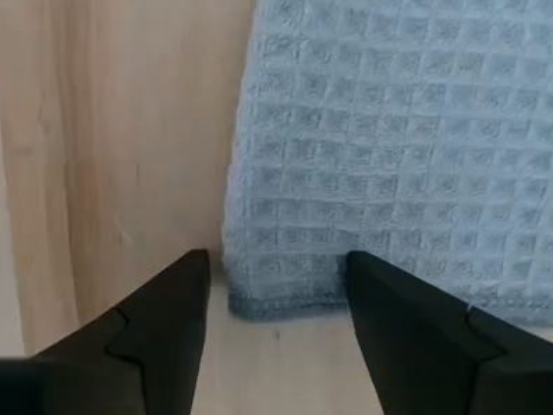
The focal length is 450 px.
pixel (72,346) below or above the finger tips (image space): below
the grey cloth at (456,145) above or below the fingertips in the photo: above
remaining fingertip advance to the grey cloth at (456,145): 0.5 cm
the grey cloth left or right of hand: right
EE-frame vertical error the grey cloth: 3.1 cm up
